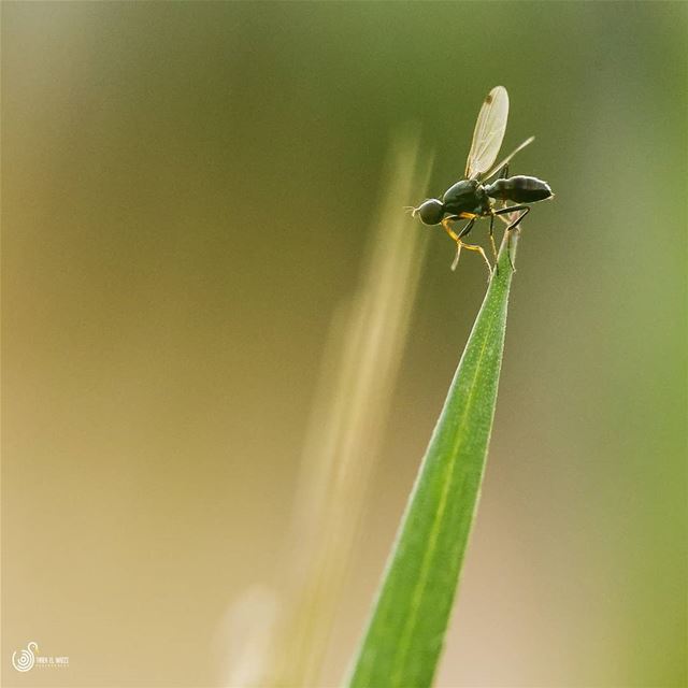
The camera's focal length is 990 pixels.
Operator: What's the distance to the green grass blade from the camera position?
Robot: approx. 2.8 centimeters
Operator: I want to know how far the green grass blade at column 439, row 513 is from point column 484, row 397.
Robot: approx. 0.4 centimeters
Operator: Estimate the distance from the camera to point column 441, row 438.
Robot: approx. 2.8 centimeters
